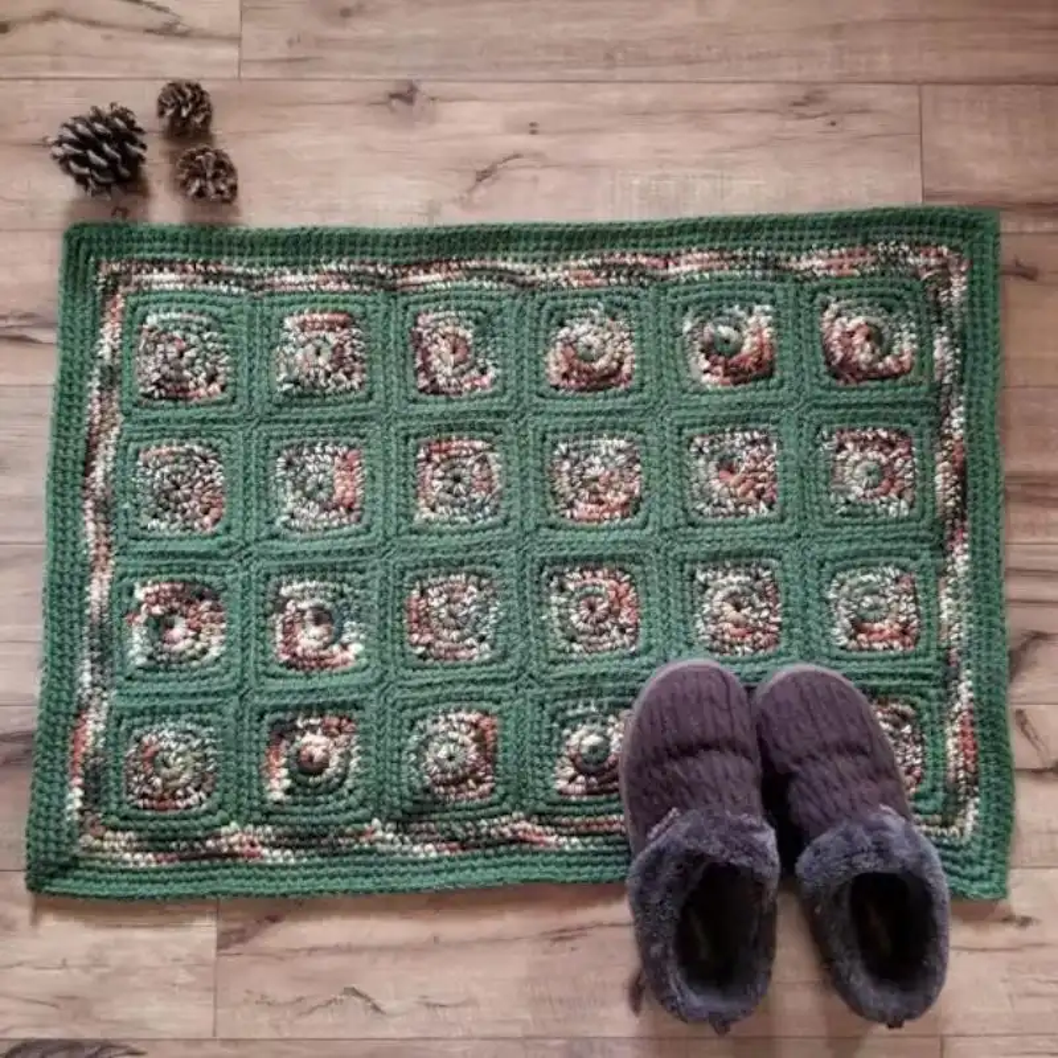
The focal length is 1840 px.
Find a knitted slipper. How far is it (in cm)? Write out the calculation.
Pixel: (700, 844)
Edge pixels: (684, 661), (718, 1032)
Size in the image = √((718 − 684)² + (1032 − 661)²) = 373 px
True size ≈ 26.6 cm
Distance from the camera = focal length × true size / size in the image = 1840 × 26.6 / 373 = 131.2 cm
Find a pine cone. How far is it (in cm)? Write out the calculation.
Pixel: (101, 148)
Edge pixels: (52, 154), (146, 144)
Size in the image = √((146 − 52)² + (154 − 144)²) = 95 px
True size ≈ 7.0 cm
Distance from the camera = focal length × true size / size in the image = 1840 × 7.0 / 95 = 135.6 cm
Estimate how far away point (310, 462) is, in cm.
136.1
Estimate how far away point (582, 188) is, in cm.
138.8
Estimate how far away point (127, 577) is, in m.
1.36
